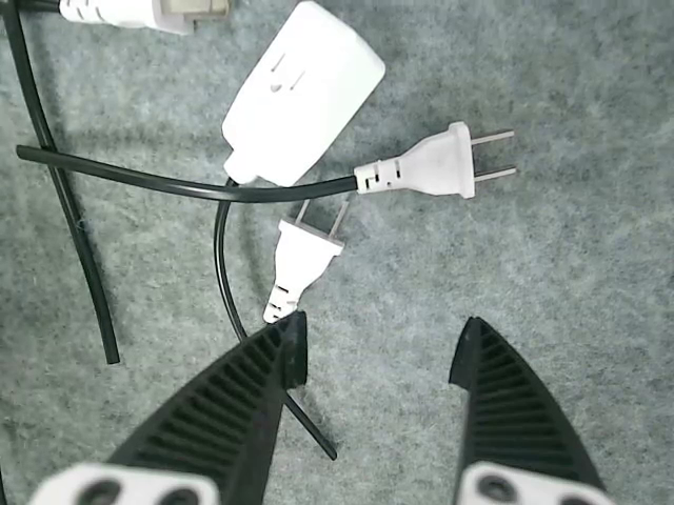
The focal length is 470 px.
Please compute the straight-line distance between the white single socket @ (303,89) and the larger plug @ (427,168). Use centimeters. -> 4.8
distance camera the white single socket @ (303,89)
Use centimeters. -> 13.7
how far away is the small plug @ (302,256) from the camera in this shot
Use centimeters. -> 16.8
